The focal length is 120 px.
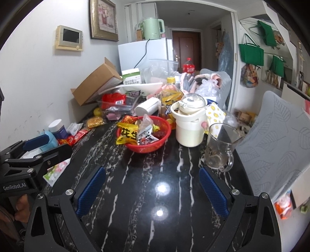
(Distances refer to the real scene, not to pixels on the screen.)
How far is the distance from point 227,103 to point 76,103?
2150mm

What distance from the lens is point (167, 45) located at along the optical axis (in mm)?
862

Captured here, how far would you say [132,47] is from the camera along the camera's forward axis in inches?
34.58

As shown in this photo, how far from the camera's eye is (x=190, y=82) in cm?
68.1

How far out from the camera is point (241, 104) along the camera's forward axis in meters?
1.625

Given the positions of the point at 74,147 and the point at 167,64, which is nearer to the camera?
the point at 74,147

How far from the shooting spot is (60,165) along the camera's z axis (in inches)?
13.20

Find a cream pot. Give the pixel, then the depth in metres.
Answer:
(188, 122), 0.313 metres

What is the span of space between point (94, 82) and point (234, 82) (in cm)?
197.7

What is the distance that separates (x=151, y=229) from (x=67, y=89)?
71.6 cm

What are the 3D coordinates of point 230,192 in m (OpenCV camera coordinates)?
(0.057, 0.044, 0.065)

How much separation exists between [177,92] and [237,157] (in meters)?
0.306

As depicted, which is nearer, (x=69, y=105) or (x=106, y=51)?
(x=69, y=105)

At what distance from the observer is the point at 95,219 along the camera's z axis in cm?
20.2

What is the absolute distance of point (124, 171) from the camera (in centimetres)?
32.7

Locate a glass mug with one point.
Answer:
[218,147]

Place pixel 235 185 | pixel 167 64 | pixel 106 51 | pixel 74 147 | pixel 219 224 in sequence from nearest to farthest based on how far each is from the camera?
pixel 219 224
pixel 235 185
pixel 74 147
pixel 167 64
pixel 106 51

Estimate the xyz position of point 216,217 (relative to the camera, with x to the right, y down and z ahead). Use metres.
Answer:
(0.144, 0.191, 0.187)

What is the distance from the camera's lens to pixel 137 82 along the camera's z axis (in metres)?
0.780
